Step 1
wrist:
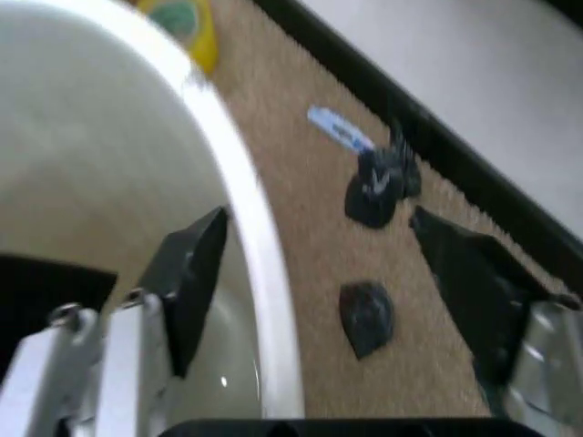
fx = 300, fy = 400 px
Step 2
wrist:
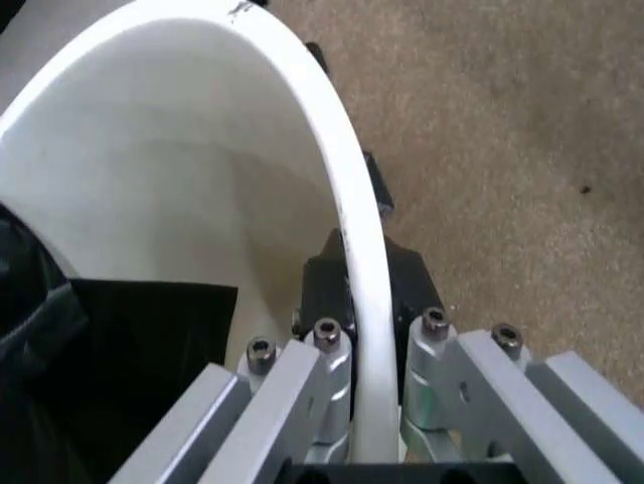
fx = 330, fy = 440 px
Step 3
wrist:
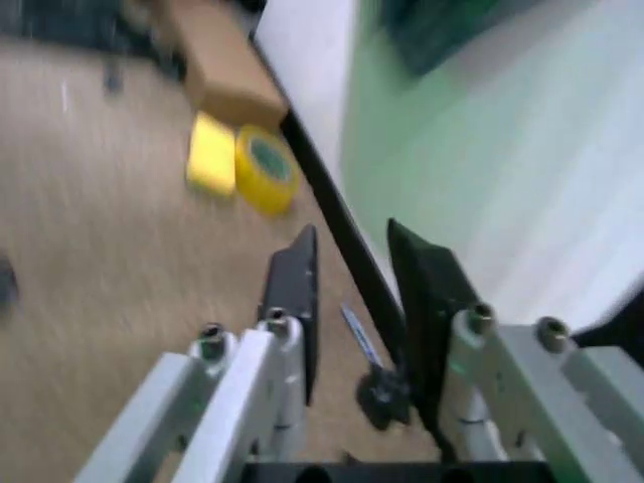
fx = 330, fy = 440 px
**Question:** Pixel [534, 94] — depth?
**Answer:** about 411 mm

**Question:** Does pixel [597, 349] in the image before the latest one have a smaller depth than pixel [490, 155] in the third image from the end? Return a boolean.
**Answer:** true

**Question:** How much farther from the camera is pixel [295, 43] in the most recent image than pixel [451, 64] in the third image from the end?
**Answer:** 425 mm

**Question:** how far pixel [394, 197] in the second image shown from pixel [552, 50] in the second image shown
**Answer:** about 193 mm

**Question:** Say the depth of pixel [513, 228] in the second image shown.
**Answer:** about 314 mm

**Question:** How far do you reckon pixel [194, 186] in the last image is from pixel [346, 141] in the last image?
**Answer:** about 287 mm

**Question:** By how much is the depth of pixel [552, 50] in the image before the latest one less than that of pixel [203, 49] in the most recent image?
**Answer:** 269 mm

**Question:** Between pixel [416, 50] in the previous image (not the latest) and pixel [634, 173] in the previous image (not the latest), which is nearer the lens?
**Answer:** pixel [634, 173] in the previous image (not the latest)

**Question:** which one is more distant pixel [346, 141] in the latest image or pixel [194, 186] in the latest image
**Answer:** pixel [346, 141] in the latest image

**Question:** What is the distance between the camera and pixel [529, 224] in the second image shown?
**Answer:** about 309 mm

